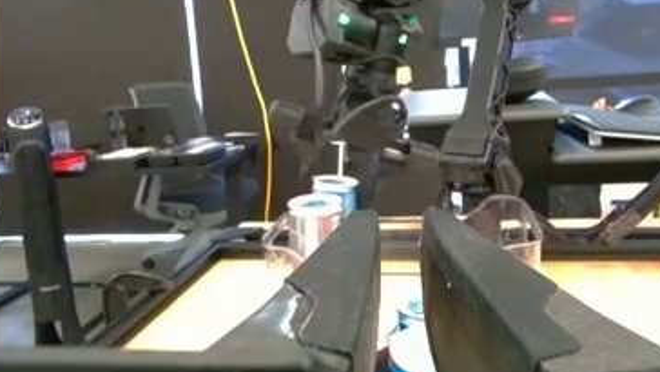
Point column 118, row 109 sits 2.21 m from the camera.
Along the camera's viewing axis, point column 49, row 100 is 3.32 m out.
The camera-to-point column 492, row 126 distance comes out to 0.71 m.
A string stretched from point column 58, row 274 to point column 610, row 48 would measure 2.74 m.
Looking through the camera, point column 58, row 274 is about 2.06 m away.
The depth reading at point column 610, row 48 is 2.97 m.
